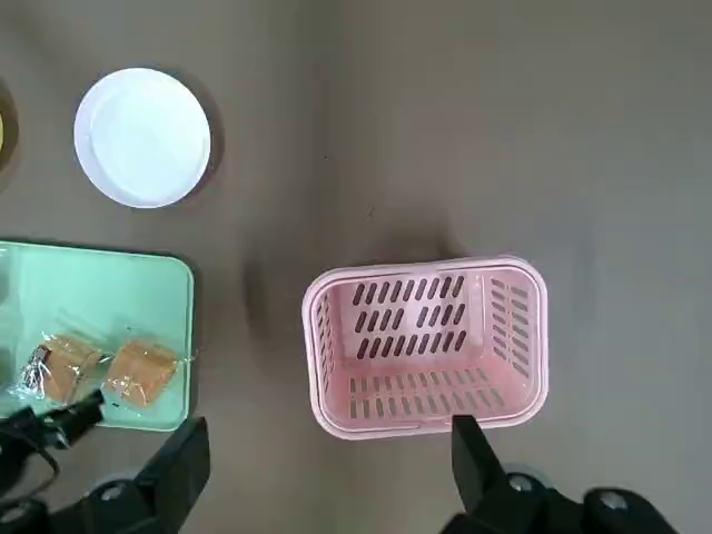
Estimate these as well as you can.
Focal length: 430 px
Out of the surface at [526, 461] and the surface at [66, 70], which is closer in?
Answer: The surface at [66, 70]
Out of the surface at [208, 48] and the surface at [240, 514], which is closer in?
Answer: The surface at [208, 48]
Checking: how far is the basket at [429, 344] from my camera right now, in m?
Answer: About 0.644 meters
